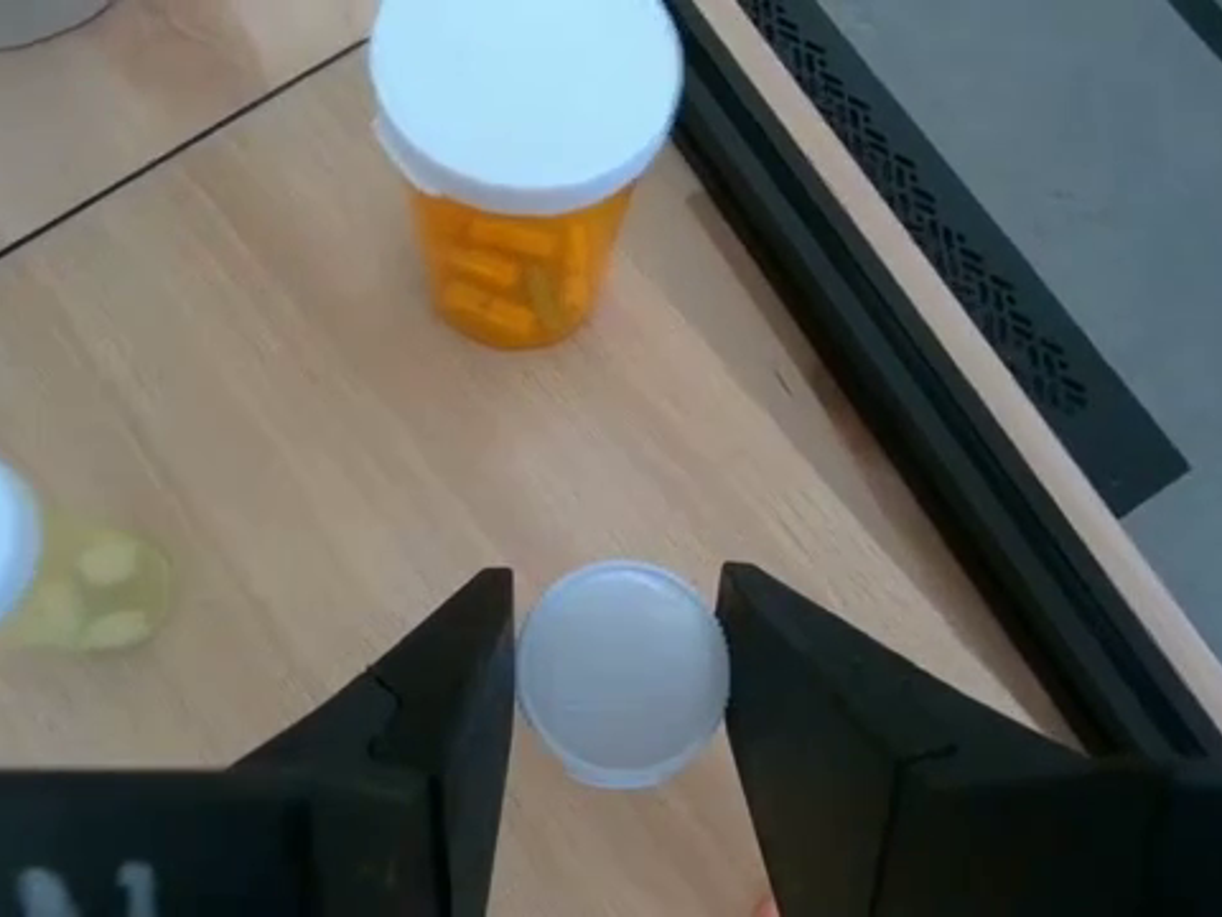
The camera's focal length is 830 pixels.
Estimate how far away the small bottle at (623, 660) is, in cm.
9.9
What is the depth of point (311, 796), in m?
0.04
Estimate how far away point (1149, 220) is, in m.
1.25
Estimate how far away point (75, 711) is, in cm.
15.6
